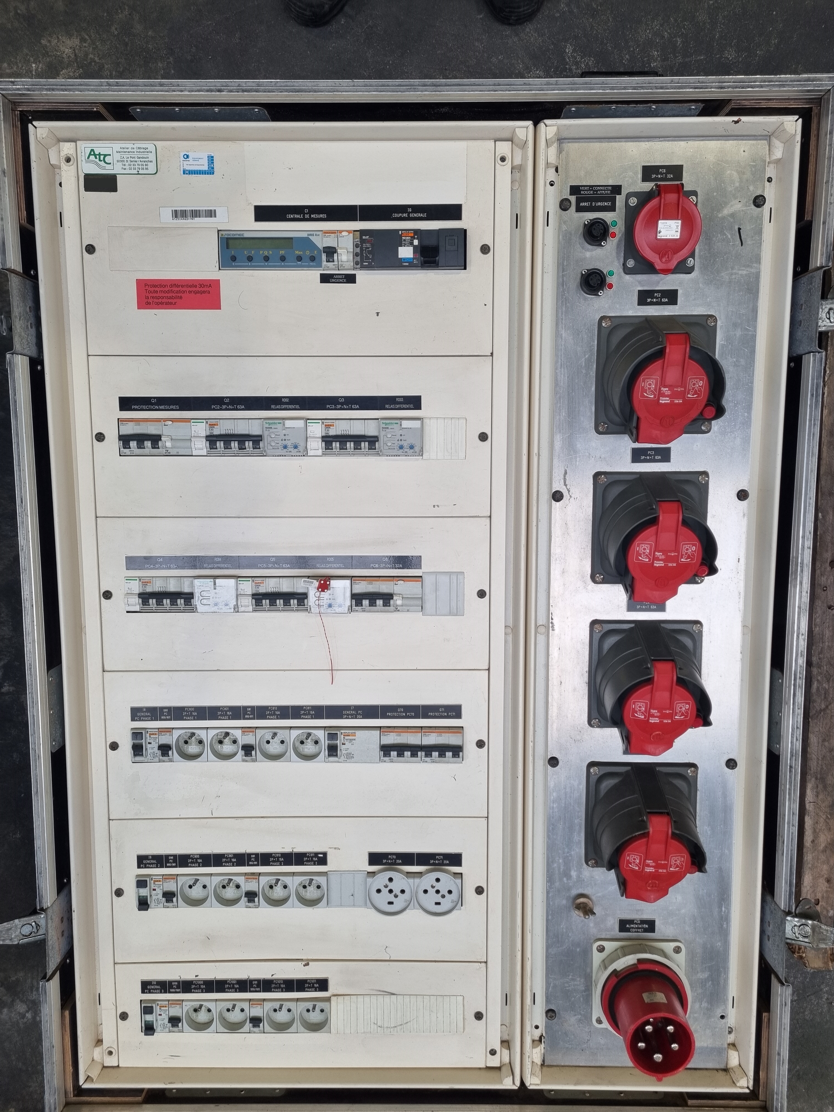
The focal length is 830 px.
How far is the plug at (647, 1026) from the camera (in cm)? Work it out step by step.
Endpoints: (629, 965), (675, 1074)
Physical span ≈ 15.0 cm
Span in the image = √((675 − 629)² + (1074 − 965)²) = 118 px
Depth = focal length × physical span / span in the image = 830 × 15.0 / 118 = 105.5 cm
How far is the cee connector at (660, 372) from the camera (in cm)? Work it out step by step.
Endpoints: (595, 380), (724, 380)
Physical span ≈ 15.3 cm
Span in the image = 724 − 595 = 129 px
Depth = focal length × physical span / span in the image = 830 × 15.3 / 129 = 98.4 cm
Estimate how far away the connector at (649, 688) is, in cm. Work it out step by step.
Endpoints: (650, 621), (650, 755)
Physical span ≈ 16.8 cm
Span in the image = 755 − 621 = 134 px
Depth = focal length × physical span / span in the image = 830 × 16.8 / 134 = 104.1 cm
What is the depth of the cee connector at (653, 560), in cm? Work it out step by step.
Endpoints: (654, 471), (654, 605)
Physical span ≈ 16.2 cm
Span in the image = 605 − 471 = 134 px
Depth = focal length × physical span / span in the image = 830 × 16.2 / 134 = 100.3 cm
